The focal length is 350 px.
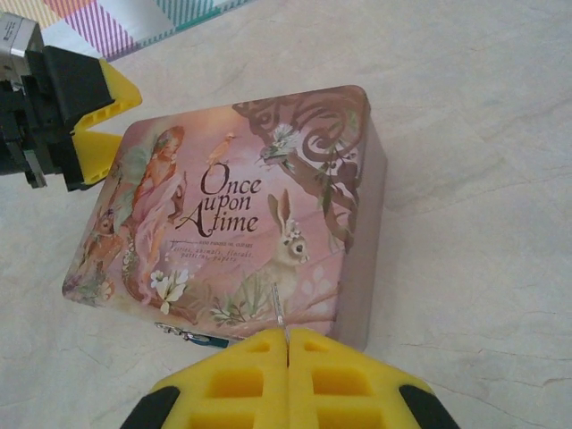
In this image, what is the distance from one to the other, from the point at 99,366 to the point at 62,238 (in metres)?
0.207

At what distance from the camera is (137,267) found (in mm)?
268

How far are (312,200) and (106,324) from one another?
0.961ft

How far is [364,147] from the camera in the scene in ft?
0.728

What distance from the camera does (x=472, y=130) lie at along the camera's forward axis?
0.279m

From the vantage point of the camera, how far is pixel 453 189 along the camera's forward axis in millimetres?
268

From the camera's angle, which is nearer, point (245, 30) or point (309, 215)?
point (309, 215)

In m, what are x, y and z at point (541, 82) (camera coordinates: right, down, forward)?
(0.201, -0.103, 0.269)

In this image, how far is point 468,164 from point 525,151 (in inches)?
1.51

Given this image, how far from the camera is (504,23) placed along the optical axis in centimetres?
30.2

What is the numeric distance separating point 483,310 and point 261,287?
14.8cm

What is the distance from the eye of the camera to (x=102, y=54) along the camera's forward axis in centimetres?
65.0

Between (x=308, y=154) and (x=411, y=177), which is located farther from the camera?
(x=411, y=177)

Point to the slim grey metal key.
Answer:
[279,308]

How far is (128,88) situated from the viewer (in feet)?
0.905

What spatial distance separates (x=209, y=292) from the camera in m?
0.229

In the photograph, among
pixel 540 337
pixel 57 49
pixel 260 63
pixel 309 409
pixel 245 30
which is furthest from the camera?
pixel 245 30

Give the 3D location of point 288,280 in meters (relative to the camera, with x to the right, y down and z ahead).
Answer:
(0.004, 0.038, 0.206)

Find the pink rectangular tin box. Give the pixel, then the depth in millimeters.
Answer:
[223, 206], 251 millimeters
